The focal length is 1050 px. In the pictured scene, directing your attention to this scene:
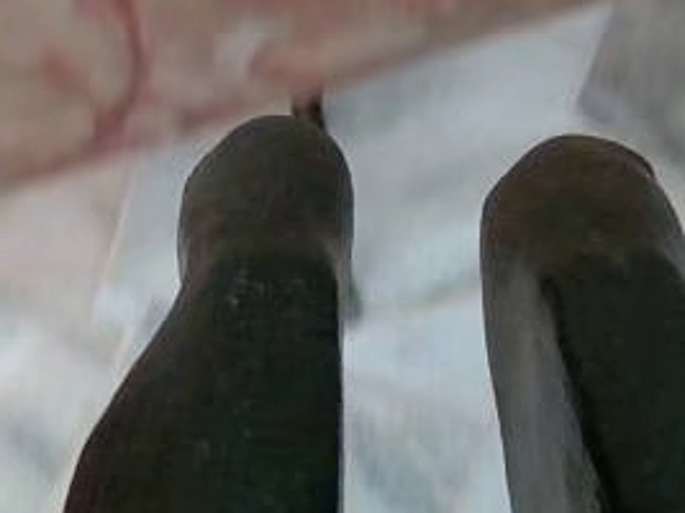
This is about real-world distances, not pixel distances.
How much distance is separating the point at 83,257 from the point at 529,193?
2.478 feet

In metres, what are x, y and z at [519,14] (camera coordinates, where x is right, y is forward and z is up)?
(0.096, 0.555, 0.131)

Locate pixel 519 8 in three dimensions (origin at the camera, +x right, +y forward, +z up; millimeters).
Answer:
(95, 550, 133)

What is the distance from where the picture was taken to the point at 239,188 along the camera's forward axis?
0.094 meters

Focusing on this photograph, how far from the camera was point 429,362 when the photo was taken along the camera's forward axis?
75.7 cm

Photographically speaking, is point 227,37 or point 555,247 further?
point 227,37

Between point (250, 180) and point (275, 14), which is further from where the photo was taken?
point (275, 14)

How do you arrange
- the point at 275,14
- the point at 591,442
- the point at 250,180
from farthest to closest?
the point at 275,14
the point at 250,180
the point at 591,442

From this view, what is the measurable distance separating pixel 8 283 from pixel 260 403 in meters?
0.793

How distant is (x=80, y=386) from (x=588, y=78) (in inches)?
18.09

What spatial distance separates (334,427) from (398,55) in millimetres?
507

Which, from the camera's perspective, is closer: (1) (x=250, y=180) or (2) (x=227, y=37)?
(1) (x=250, y=180)

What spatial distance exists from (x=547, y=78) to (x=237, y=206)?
2.510 feet

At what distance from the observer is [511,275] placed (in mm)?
88

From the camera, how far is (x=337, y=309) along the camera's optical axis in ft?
0.263

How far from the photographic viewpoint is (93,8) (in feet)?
1.513

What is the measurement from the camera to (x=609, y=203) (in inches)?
3.45

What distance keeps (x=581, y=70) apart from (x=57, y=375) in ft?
1.542

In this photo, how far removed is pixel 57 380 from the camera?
0.786 meters

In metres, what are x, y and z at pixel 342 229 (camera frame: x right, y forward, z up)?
(0.000, 0.096, 0.002)

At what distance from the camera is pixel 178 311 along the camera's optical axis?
8.1cm

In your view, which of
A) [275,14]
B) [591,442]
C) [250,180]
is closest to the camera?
[591,442]

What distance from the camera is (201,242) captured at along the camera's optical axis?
0.292ft
